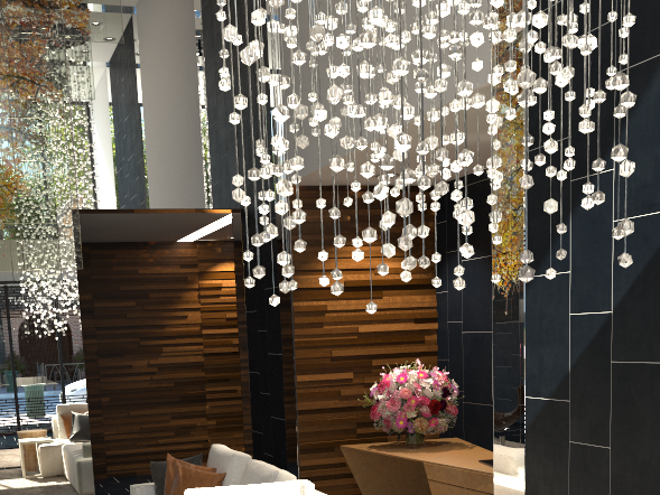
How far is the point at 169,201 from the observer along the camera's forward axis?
29.8ft

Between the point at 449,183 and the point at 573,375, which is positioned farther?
the point at 449,183

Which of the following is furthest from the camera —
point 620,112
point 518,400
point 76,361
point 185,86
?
point 185,86

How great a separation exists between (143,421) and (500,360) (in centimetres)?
763

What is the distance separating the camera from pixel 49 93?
7.89m

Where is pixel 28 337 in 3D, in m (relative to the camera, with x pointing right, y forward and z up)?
(-2.65, 8.51, -0.76)

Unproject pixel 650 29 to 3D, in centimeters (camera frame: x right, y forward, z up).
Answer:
(118, 394, 77)

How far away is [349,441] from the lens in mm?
7975

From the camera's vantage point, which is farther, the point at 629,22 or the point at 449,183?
the point at 449,183

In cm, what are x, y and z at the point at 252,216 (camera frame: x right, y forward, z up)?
(-69, 893, 26)

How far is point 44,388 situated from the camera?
8508 mm

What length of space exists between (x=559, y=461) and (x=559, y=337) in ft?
1.83

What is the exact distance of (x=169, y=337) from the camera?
11879 millimetres

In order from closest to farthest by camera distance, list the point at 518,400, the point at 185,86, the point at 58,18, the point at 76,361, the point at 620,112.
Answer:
the point at 620,112, the point at 518,400, the point at 58,18, the point at 76,361, the point at 185,86

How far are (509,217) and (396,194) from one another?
137 centimetres

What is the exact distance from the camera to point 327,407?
26.1ft

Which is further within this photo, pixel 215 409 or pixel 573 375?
pixel 215 409

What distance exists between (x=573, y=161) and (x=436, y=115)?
47 cm

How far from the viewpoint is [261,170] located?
10.2 ft

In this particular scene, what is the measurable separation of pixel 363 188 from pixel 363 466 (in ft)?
7.37

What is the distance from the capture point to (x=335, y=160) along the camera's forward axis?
293 cm

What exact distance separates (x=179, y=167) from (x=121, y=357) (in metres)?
3.40

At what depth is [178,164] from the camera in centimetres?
914
